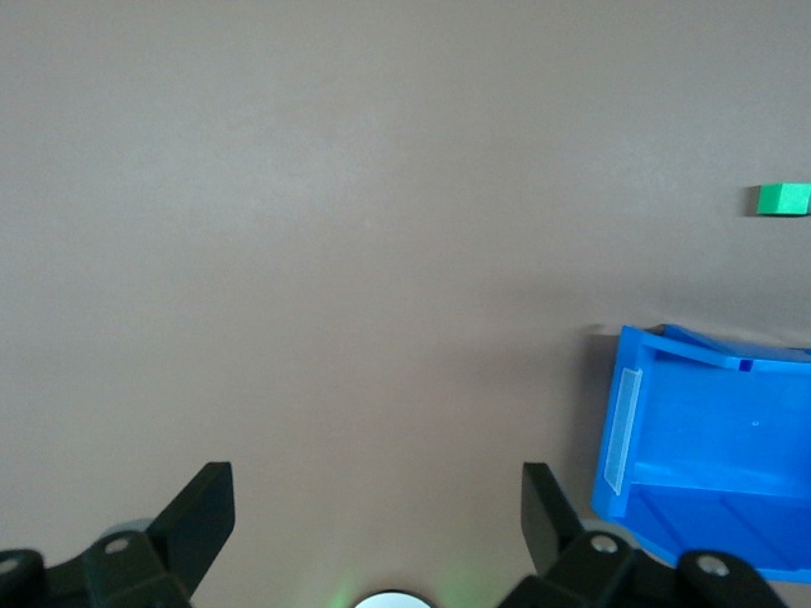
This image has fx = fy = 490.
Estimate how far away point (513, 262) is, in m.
0.61
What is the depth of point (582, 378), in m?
0.64
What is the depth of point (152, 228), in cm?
61.2
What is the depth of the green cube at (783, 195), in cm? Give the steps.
Actual size: about 3.7 cm
Opposite edges: (783, 183), (783, 215)
Size in pixels = 215 - 183 = 32 px
Depth = focal length * actual size / size in pixels = 490 * 3.7 / 32 = 56.7 cm
